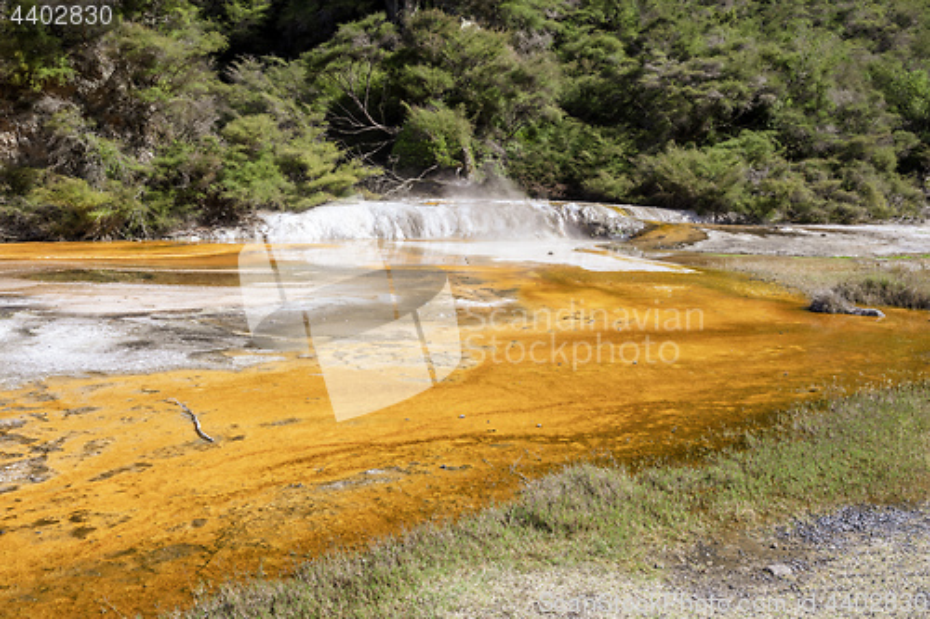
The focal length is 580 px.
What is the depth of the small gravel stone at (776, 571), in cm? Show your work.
Endpoints: (764, 569), (791, 569)
True span ~ 13.0 cm
Apparent span = 791 - 764 = 27 px
Distance from the camera = focal length * true span / apparent span = 580 * 13.0 / 27 = 279.3 cm
